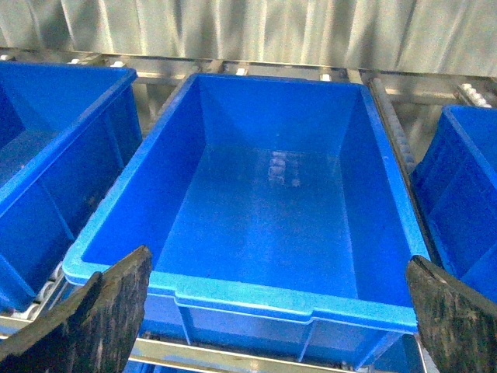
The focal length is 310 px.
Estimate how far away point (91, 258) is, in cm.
30.7
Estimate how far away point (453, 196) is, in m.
0.46
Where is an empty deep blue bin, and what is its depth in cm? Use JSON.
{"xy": [234, 291], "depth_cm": 26.7}
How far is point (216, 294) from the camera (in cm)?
26.4
